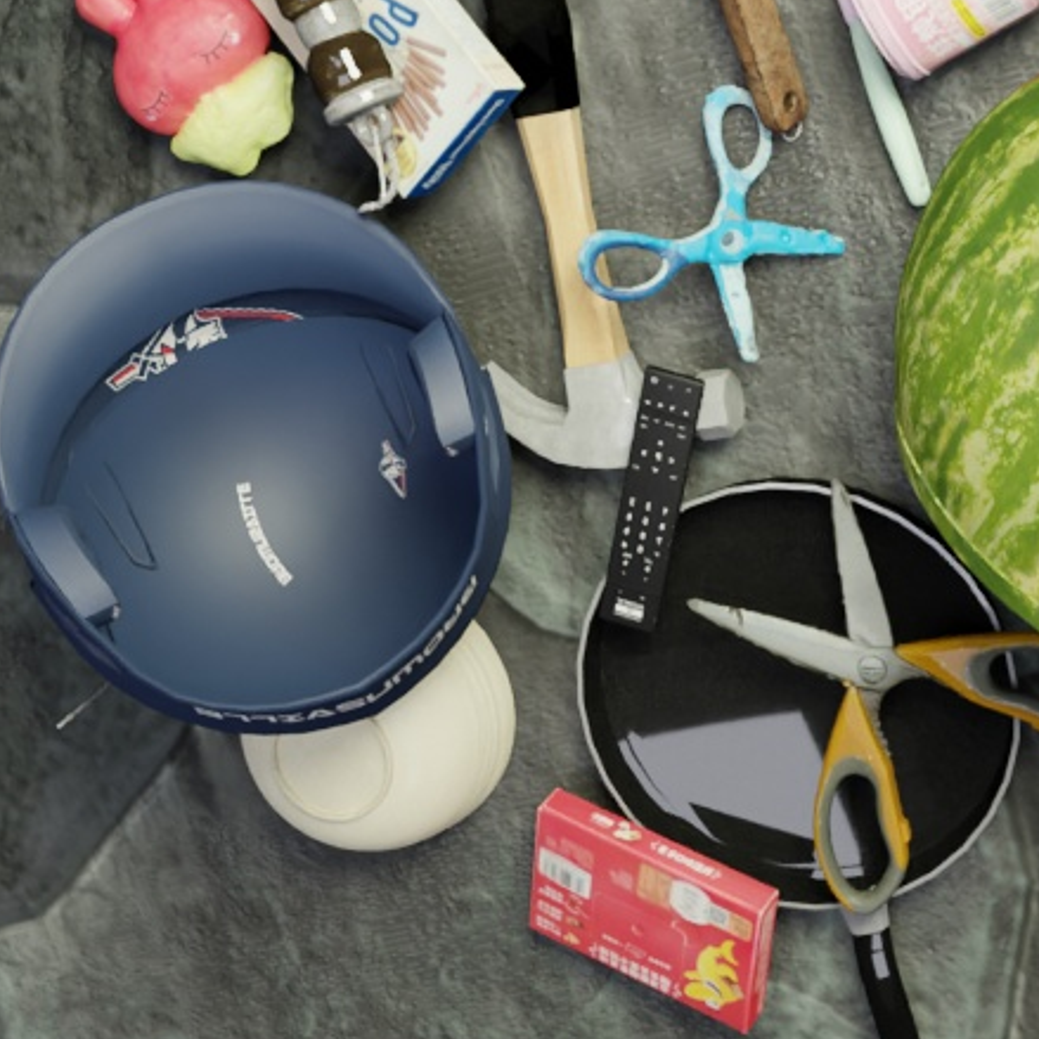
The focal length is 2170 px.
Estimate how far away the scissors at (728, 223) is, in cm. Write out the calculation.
Opposite edges: (749, 93), (585, 284)
True span across the line of sight ≈ 12.2 cm
Span in pixels = √((749 - 585)² + (284 - 93)²) = 252 px
Depth = focal length · true span / span in pixels = 2170 · 12.2 / 252 = 105.1 cm
